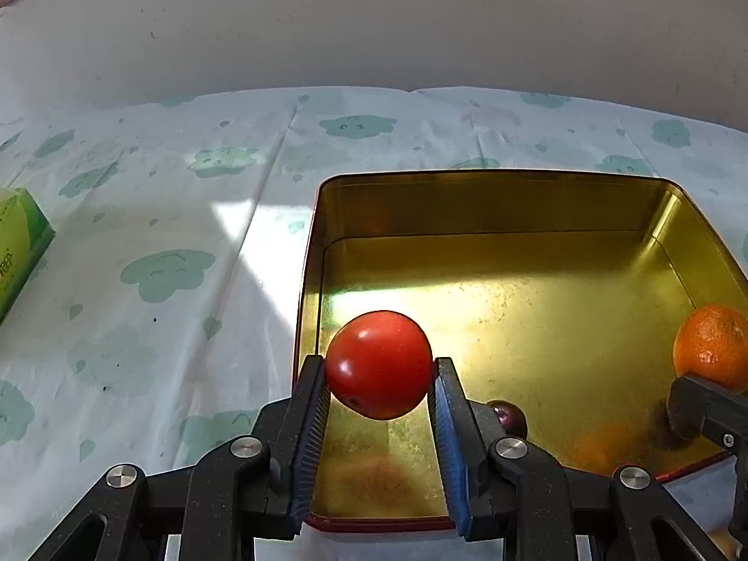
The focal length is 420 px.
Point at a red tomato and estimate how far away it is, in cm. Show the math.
Pixel: (380, 368)
Endpoints: (334, 336), (427, 390)
Apparent size = √((427 − 334)² + (390 − 336)²) = 108 px
Actual size ≈ 2.9 cm
Distance from the camera = focal length × actual size ÷ apparent size = 420 × 2.9 ÷ 108 = 11.3 cm
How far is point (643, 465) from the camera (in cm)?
15.4
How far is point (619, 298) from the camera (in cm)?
22.4
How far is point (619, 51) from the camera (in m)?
0.461
